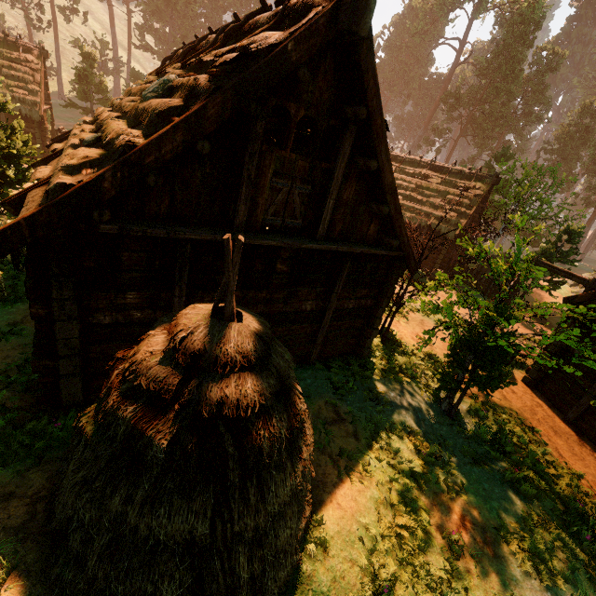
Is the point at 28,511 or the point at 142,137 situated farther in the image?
the point at 142,137

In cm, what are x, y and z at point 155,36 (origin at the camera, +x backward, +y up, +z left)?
(-5062, 4438, 2413)

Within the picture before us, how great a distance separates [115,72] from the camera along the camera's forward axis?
55031 mm

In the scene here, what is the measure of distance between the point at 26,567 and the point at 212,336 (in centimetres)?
326

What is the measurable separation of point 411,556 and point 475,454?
12.1 ft

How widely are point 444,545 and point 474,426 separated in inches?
158

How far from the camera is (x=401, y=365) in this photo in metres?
10.0

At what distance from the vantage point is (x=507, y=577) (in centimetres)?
514

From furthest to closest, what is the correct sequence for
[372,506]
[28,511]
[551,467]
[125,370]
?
1. [551,467]
2. [372,506]
3. [28,511]
4. [125,370]

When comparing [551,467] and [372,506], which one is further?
[551,467]

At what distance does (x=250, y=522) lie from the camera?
9.86ft

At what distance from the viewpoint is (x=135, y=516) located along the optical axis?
2.71 meters

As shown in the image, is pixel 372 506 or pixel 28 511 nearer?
pixel 28 511

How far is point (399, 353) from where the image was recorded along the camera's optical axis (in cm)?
1083

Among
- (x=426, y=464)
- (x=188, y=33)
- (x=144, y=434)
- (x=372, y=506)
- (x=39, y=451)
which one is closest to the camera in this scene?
(x=144, y=434)

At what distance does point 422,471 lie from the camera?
651 cm

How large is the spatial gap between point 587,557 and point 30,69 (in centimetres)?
3819

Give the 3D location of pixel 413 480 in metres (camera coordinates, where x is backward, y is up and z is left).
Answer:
(-6.30, -3.85, -2.43)

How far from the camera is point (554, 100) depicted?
71.9m

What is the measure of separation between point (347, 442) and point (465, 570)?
2743 mm

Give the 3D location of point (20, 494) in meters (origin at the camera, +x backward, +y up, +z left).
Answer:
(-3.82, -2.52, 3.57)

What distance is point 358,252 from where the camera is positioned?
7.75m

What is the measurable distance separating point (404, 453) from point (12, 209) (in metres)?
9.33
